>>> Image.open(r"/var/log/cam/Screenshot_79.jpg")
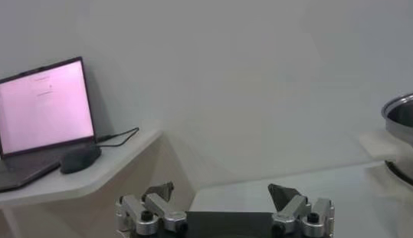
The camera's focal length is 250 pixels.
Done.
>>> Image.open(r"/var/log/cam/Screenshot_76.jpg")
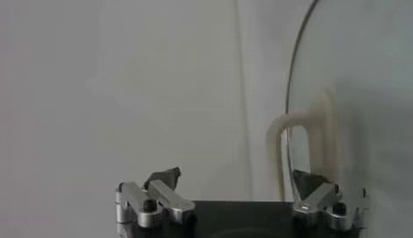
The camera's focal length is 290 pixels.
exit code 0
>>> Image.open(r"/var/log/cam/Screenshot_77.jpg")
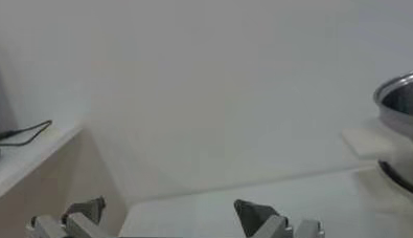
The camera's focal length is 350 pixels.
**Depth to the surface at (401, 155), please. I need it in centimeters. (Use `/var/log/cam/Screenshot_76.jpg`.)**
17.0 centimeters, roughly.

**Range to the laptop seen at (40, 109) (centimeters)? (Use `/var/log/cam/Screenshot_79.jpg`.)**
Maybe 76.0 centimeters.

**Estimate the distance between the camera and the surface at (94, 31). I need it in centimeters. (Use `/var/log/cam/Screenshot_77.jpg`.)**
Approximately 66.8 centimeters.

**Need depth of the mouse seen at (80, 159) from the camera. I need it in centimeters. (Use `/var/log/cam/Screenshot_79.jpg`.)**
That's 51.9 centimeters.

